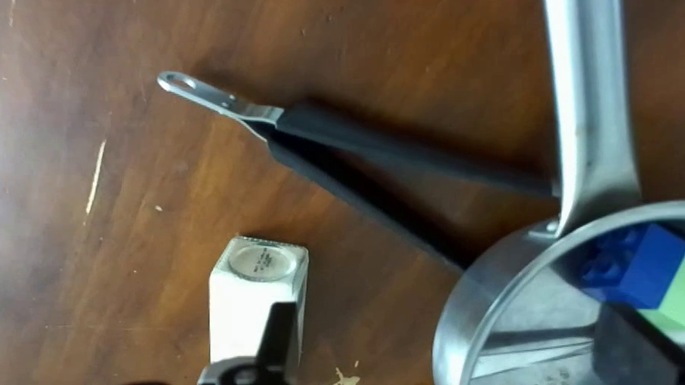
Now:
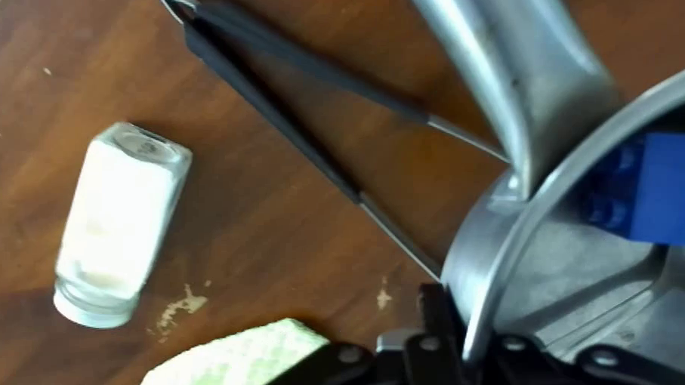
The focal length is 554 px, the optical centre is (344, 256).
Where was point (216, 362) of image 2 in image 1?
out of view
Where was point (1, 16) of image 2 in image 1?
[108, 172]
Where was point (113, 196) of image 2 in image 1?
[242, 320]
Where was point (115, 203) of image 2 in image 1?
[245, 326]
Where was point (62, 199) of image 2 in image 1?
[203, 315]
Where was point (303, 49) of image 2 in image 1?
[394, 120]
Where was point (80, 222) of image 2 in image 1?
[219, 348]
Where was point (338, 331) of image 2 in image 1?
out of view
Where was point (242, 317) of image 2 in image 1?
out of view
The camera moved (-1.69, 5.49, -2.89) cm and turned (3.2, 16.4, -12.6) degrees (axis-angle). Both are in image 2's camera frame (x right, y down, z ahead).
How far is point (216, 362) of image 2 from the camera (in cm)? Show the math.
In image 1: out of view, so can't triangulate
Depth by eye ≈ 34.9 cm
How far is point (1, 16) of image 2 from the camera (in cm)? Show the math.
In image 1: (108, 172)
Lens distortion: small
With the camera's turn undone = (108, 172) rotated by (-3.2, -16.4, 12.6) degrees = (-80, 114)
Disparity in y = 114 - 16 = 98 px
Pixels from centre = 114 - 256 = -142 px
Depth = (focal length * move down - pixels from centre * move ahead) / disparity = (554 * 5.49 - (-142) * (-2.89)) / 98 = (3041.46 - 410.38) / 98 = 2631.08 / 98 = 26.8 cm
